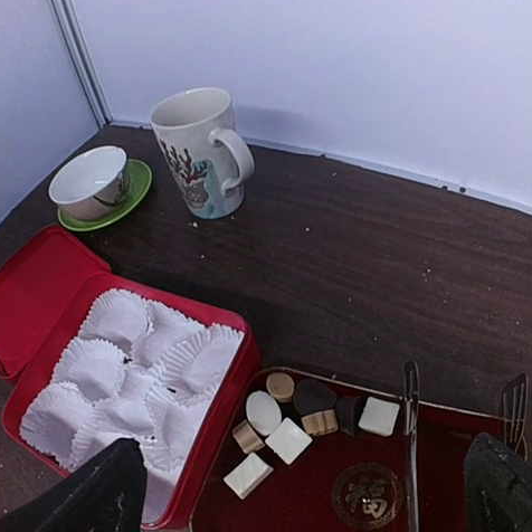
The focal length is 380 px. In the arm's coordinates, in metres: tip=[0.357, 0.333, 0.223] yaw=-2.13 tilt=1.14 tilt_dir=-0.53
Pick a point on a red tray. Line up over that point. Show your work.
Red tray: pixel (310, 495)
Where the gripper would land: (323, 511)
Error right in the image: about -0.010 m
Error up in the image: about 0.014 m
Image right, in the arm's axes = (cos(yaw), sin(yaw)) = (cos(-2.13), sin(-2.13)) = (-0.531, -0.848)
Image up, in the arm's axes = (-sin(yaw), cos(yaw)) = (0.848, -0.531)
Move = error right * image right + error up * image up = -0.010 * (-0.531, -0.848) + 0.014 * (0.848, -0.531) = (0.017, 0.001) m
Target = tip + move = (0.357, 0.333) + (0.017, 0.001) = (0.374, 0.334) m
Length of the move = sqrt(0.017^2 + 0.001^2) = 0.017 m
Lined up to begin with (within 0.02 m)? 0.017 < 0.02, so yes
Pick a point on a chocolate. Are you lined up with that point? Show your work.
Chocolate: pixel (315, 397)
Where the gripper would land: (323, 511)
Error right in the image: about -0.003 m
Error up in the image: about 0.091 m
Image right, in the arm's axes = (cos(yaw), sin(yaw)) = (cos(-2.13), sin(-2.13)) = (-0.531, -0.848)
Image up, in the arm's axes = (-sin(yaw), cos(yaw)) = (0.848, -0.531)
Move = error right * image right + error up * image up = -0.003 * (-0.531, -0.848) + 0.091 * (0.848, -0.531) = (0.079, -0.046) m
Target = tip + move = (0.357, 0.333) + (0.079, -0.046) = (0.436, 0.287) m
Length of the move = sqrt(0.079^2 + (-0.046)^2) = 0.091 m
Lined up (within 0.02 m)? 0.091 >= 0.02, so no
